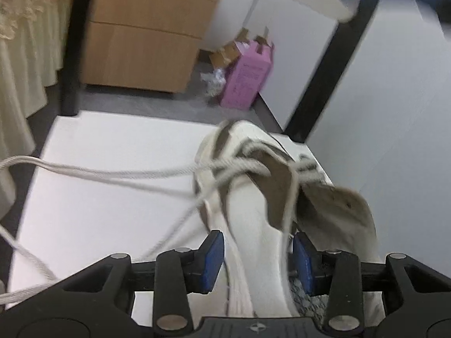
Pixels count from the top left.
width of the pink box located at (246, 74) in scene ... 15.9 cm
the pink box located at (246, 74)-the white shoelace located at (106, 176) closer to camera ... The white shoelace
